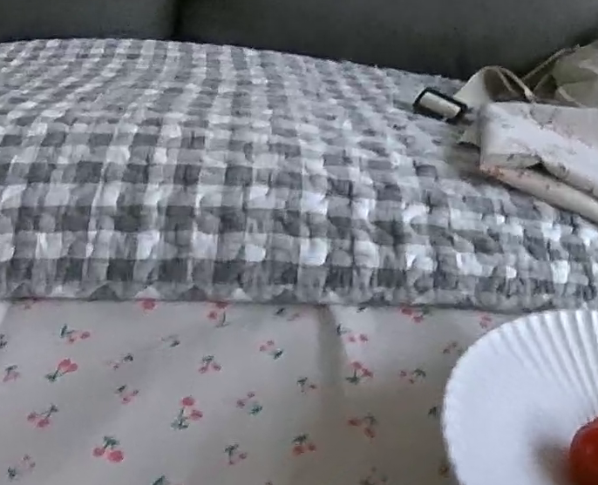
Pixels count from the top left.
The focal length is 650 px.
[INFO] pixel [546, 279] camera distance: 36.6cm.
[INFO] estimated 3D distance, pixel [241, 451] to pixel [519, 254]: 21.1cm.
[INFO] pixel [540, 442] observed depth: 25.0cm.
[INFO] farther item, pixel [349, 344] vs pixel [51, 466]: Pixel [349, 344].
[INFO] direct distance pixel [349, 344]–pixel [540, 442]: 11.2cm.
